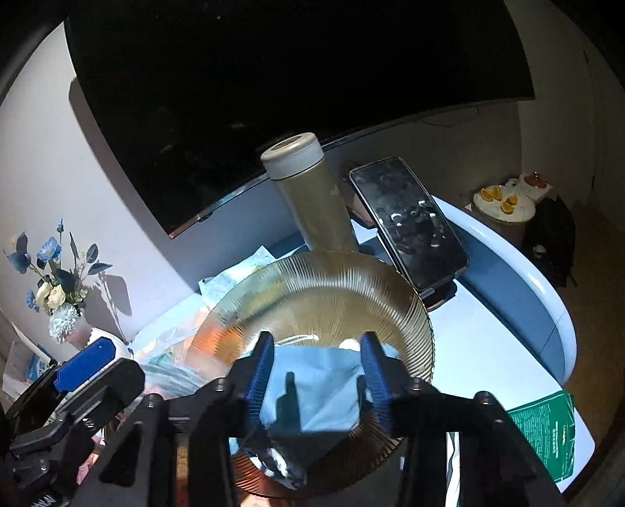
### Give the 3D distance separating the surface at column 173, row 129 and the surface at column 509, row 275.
42.2 centimeters

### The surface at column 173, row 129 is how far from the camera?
22.5 centimeters

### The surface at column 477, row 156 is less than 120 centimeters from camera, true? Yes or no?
Yes

